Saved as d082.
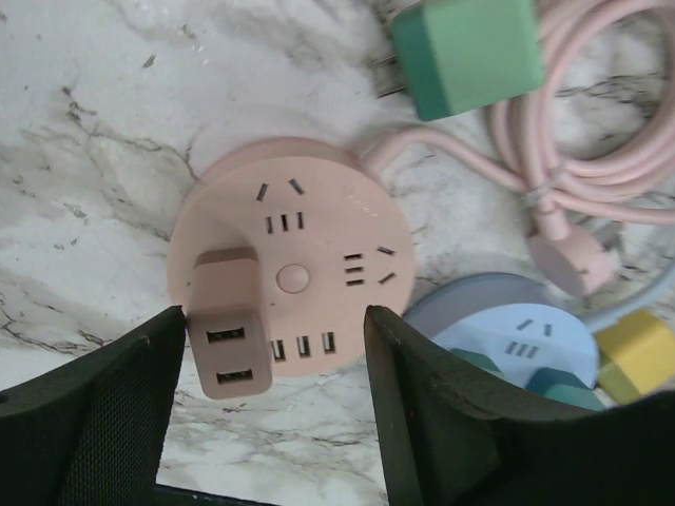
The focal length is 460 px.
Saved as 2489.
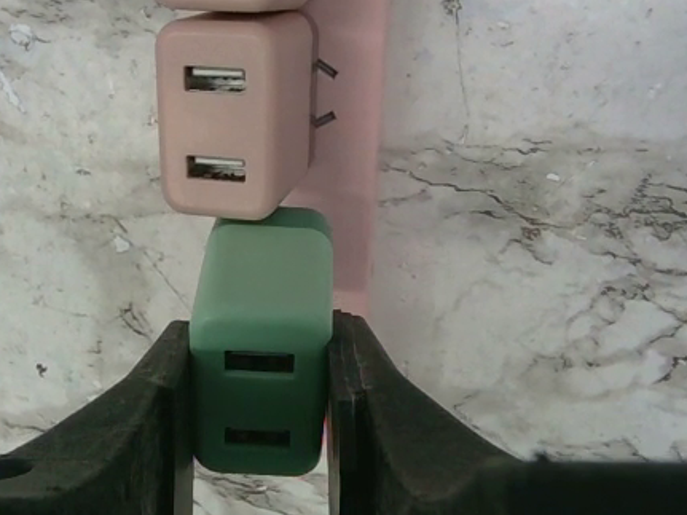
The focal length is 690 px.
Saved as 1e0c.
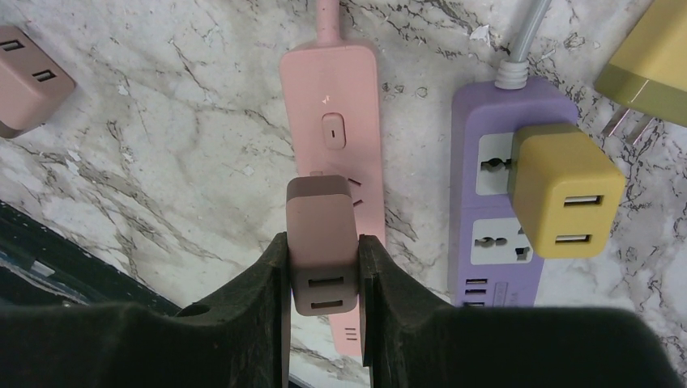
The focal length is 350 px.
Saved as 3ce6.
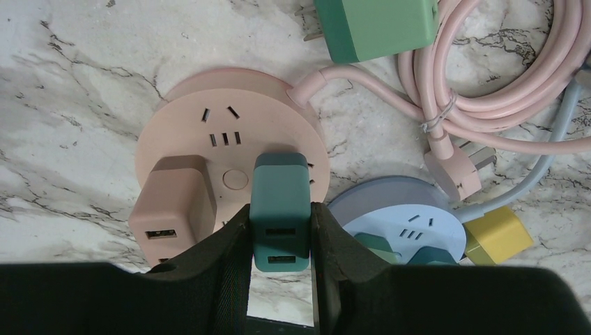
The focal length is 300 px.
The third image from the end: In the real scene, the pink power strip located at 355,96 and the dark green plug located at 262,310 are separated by 76 mm, point to point.
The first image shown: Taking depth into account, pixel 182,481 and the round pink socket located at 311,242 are 196 mm apart.
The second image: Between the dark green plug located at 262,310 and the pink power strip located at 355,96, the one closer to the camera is the dark green plug.
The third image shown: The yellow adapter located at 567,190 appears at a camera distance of 122 mm.
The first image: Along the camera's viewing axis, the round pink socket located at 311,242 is 191 mm out.
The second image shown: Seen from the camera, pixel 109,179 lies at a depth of 223 mm.
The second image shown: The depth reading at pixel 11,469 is 70 mm.
